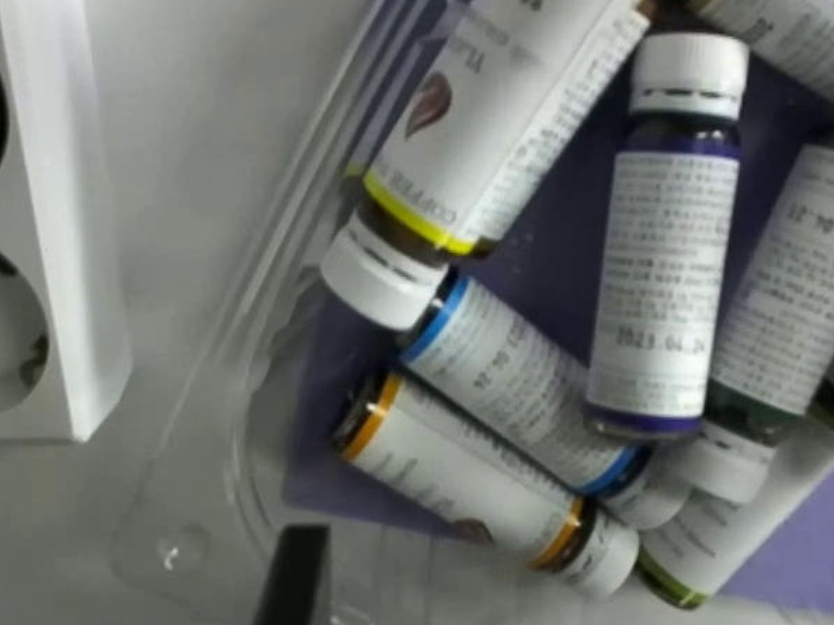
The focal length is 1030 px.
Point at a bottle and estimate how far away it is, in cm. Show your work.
Position in the image: (678, 156)
Edges: (636, 440), (697, 33)
Apparent size = sqrt((697 - 636)^2 + (440 - 33)^2) = 412 px
Actual size: about 7.7 cm
Distance = focal length * actual size / apparent size = 1030 * 7.7 / 412 = 19.2 cm
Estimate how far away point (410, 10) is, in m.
0.209
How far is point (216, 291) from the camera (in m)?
0.238
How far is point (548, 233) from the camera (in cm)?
22.8
